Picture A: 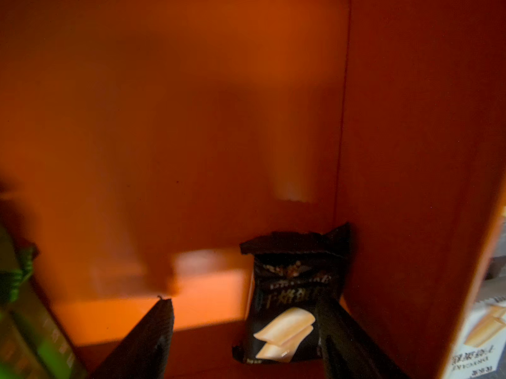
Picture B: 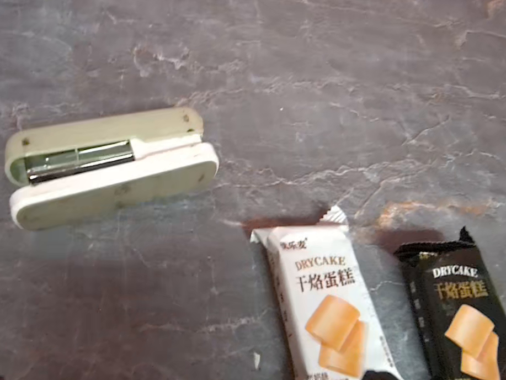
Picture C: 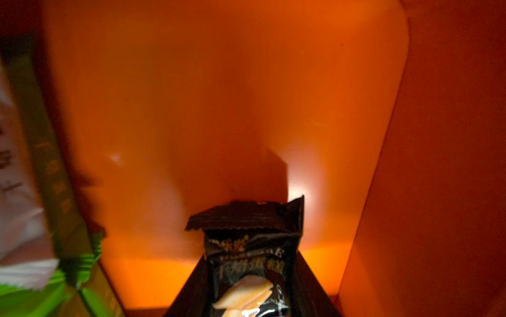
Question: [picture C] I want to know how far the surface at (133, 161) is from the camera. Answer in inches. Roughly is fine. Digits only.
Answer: 3

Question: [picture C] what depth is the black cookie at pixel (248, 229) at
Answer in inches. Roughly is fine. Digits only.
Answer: 3

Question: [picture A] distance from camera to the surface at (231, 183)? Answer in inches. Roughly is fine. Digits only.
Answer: 4

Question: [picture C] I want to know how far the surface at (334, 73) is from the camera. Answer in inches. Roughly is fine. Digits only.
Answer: 3

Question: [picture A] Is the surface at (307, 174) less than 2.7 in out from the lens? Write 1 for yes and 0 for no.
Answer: 0

